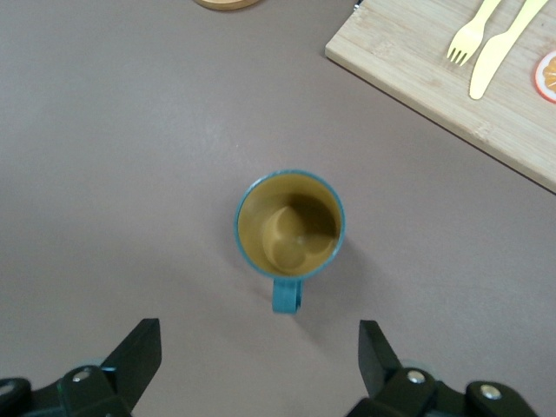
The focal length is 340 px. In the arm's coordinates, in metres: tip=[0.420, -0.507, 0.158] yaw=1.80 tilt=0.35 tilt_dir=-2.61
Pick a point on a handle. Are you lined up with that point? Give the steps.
Handle: at (288, 288)
Where the gripper would land: (289, 318)
Gap right in the image ≈ 0.007 m
Gap up in the image ≈ 0.026 m
Image right, in the arm's axes = (cos(yaw), sin(yaw)) = (cos(1.80), sin(1.80)) = (-0.227, 0.974)
Image up, in the arm's axes = (-sin(yaw), cos(yaw)) = (-0.974, -0.227)
Move = gap right × image right + gap up × image up = 0.007 × (-0.227, 0.974) + 0.026 × (-0.974, -0.227) = (-0.027, 0.001) m
Target = tip + move = (0.420, -0.507) + (-0.027, 0.001) = (0.393, -0.506) m
Distance to move = √((-0.027)² + 0.001²) = 0.027 m
Lined up (within 0.02 m)? 0.027 ≥ 0.02, so no
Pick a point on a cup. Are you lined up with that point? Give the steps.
Cup: at (290, 219)
Where the gripper would land: (289, 318)
Gap right in the image ≈ 0.003 m
Gap up in the image ≈ 0.097 m
Image right, in the arm's axes = (cos(yaw), sin(yaw)) = (cos(1.80), sin(1.80)) = (-0.227, 0.974)
Image up, in the arm's axes = (-sin(yaw), cos(yaw)) = (-0.974, -0.227)
Move = gap right × image right + gap up × image up = 0.003 × (-0.227, 0.974) + 0.097 × (-0.974, -0.227) = (-0.095, -0.019) m
Target = tip + move = (0.420, -0.507) + (-0.095, -0.019) = (0.325, -0.526) m
Distance to move = √((-0.095)² + (-0.019)²) = 0.097 m
Lined up (within 0.02 m)? 0.097 ≥ 0.02, so no
